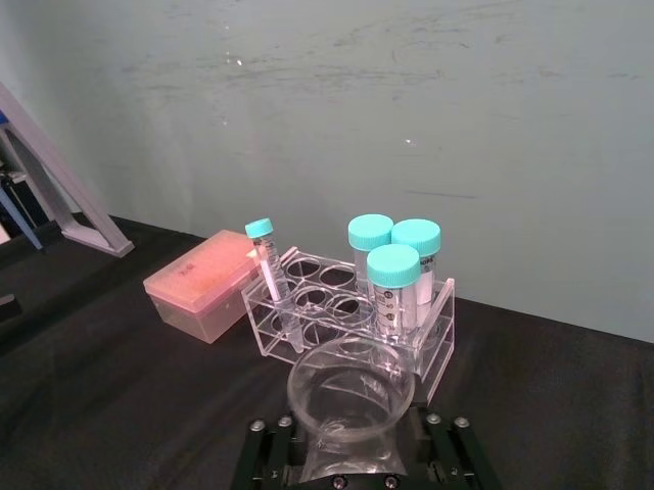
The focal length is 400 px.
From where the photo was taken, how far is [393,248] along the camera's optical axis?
10.56 inches

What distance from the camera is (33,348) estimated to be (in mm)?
439

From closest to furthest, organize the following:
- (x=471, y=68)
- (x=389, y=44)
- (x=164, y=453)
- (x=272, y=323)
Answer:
(x=164, y=453) → (x=272, y=323) → (x=471, y=68) → (x=389, y=44)

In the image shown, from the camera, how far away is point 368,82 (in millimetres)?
636

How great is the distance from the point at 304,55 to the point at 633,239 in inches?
22.40

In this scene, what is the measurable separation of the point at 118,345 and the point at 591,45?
632 millimetres

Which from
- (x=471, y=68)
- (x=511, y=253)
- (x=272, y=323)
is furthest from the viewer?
(x=511, y=253)

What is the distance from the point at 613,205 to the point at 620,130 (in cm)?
10.5

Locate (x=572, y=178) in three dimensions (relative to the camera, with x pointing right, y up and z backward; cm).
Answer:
(34.1, 9.4, -55.3)

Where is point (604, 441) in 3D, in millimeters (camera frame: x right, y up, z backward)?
(188, -132, -269)

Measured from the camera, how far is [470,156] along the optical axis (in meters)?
0.612

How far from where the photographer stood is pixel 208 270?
1.365 ft

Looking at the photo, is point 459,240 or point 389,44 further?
point 459,240

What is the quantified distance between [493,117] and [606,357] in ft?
1.213

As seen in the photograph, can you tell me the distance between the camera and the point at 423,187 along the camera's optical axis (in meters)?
0.683

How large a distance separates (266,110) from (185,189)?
0.403 metres

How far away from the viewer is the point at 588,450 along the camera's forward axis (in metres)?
0.267

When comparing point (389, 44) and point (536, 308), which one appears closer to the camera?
point (389, 44)

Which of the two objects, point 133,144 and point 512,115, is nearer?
point 512,115

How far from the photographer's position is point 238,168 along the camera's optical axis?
90.8 cm

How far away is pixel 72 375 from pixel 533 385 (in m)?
0.422

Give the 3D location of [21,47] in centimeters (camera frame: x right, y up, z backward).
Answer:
(-84.8, 55.3, -111.2)

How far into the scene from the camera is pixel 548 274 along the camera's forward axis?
2.121 ft
